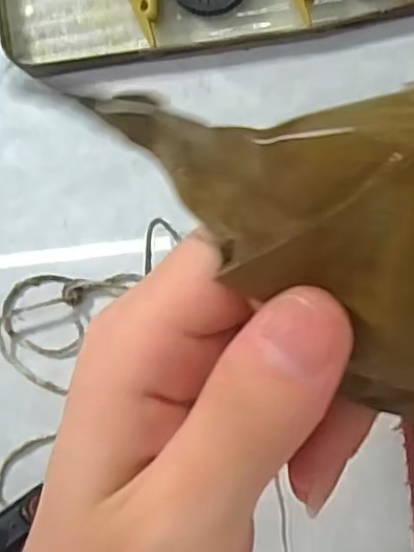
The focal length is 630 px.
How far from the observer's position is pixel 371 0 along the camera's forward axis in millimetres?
276

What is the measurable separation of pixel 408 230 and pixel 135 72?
0.731 feet

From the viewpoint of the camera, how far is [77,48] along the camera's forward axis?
0.290 m

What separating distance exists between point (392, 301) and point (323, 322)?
1.3 centimetres

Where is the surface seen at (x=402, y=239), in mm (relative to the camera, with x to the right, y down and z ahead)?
(31, -6, 99)

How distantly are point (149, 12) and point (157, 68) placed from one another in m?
0.028

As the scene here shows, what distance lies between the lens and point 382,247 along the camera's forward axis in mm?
99

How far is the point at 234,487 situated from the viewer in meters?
0.113

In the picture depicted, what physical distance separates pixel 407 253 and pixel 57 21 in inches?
9.63

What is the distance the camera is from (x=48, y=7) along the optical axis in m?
0.289

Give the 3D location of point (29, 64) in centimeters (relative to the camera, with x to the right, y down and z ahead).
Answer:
(-8.3, -10.0, 29.3)

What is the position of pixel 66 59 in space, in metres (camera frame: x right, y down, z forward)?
(-0.066, -0.103, 0.292)

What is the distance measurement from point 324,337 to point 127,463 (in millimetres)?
46

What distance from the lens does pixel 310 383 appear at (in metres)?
0.108

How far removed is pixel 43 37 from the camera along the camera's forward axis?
0.952 ft

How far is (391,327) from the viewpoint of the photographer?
110mm

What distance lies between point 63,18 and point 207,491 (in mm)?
246

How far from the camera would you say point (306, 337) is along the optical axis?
0.106m
